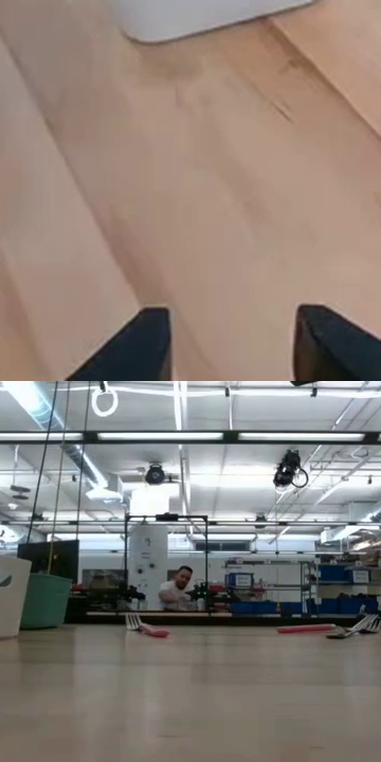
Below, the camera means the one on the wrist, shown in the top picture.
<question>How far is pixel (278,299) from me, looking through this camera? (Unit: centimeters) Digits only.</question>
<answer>31.6</answer>
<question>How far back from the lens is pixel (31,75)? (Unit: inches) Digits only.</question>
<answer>16.7</answer>
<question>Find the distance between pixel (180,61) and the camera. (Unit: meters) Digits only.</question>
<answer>0.413</answer>
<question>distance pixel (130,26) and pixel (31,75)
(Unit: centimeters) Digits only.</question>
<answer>6.3</answer>
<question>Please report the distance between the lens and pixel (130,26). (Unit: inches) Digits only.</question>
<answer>16.4</answer>
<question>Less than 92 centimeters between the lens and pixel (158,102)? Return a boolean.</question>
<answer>True</answer>
